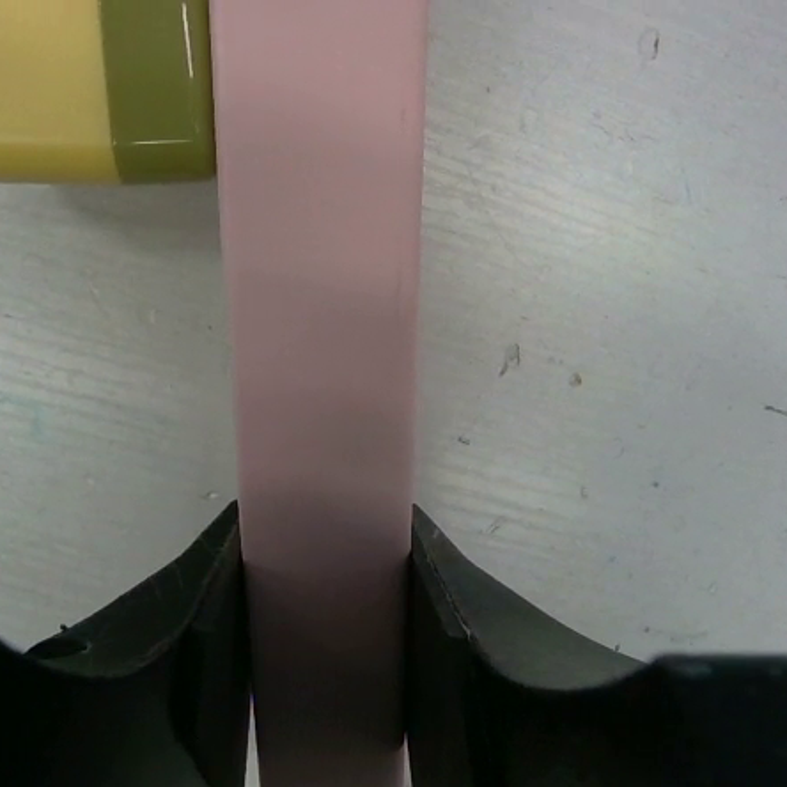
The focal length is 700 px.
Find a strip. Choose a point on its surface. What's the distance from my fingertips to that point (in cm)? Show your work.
Where the fingertips would meet: at (328, 520), depth ≈ 14.9 cm
Strip: at (318, 353), depth ≈ 9.9 cm
Ahead = object depth - fingertip depth = 9.9 - 14.9 = -5.0 cm
Right of the fingertips ≈ -0.1 cm
Down from the fingertips ≈ -3.0 cm
Total distance = sqrt(ahead^2 + right^2 + down^2) = sqrt((-5.0)^2 + (-0.1)^2 + (-3.0)^2) = 5.8 cm
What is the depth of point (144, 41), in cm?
8.4
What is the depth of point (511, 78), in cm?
13.3
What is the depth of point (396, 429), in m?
0.103
